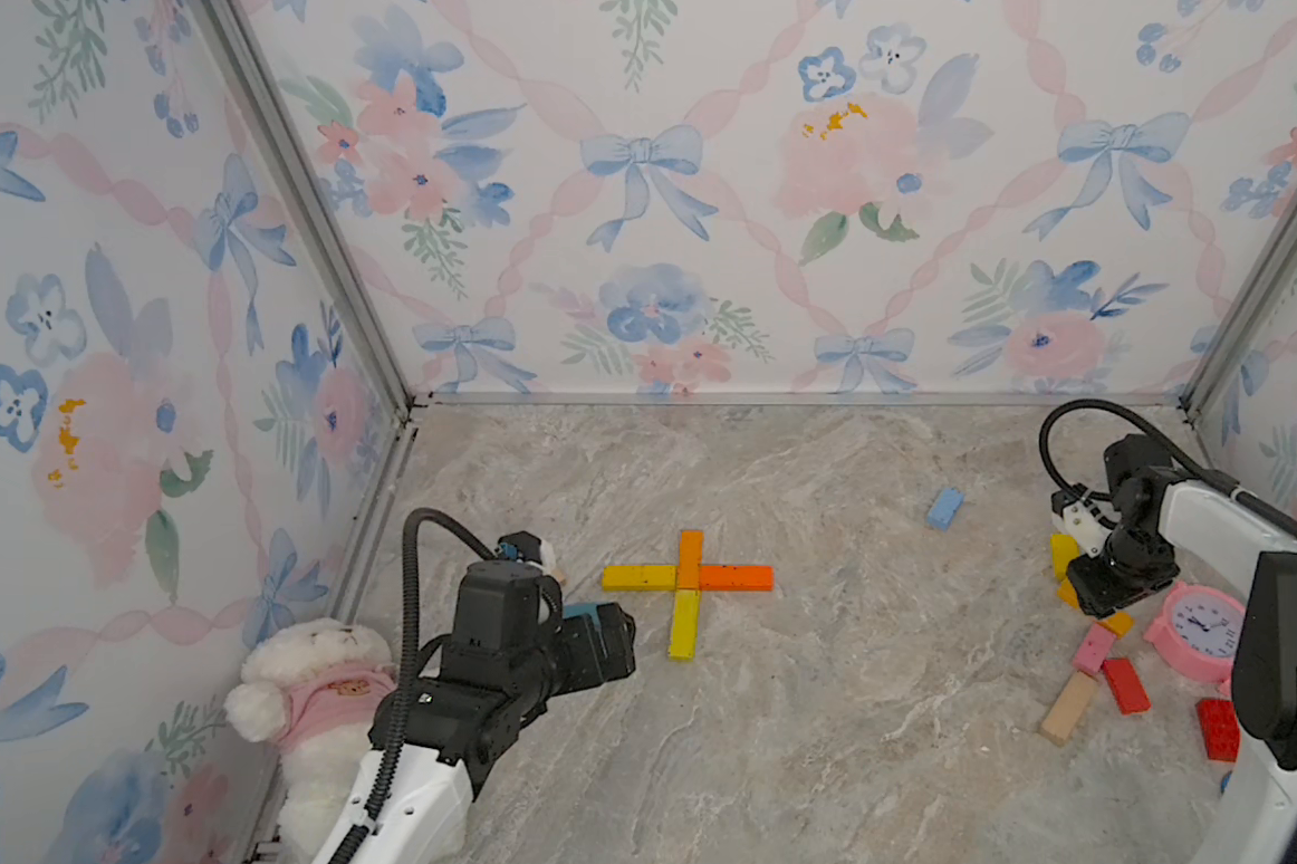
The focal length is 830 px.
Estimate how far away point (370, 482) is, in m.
1.188
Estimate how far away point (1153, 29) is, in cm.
87.1
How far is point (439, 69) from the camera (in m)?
0.899
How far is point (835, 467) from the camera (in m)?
1.149
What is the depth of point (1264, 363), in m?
1.112
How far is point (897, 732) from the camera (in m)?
0.915
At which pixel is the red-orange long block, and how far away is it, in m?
(712, 576), 1.023 m
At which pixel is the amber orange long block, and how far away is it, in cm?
(693, 556), 105.2 cm
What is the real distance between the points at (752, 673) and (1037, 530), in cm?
41.9
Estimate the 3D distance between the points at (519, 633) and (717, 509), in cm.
49.6
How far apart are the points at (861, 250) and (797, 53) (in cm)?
26.0
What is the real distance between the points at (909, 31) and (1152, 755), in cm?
81.4
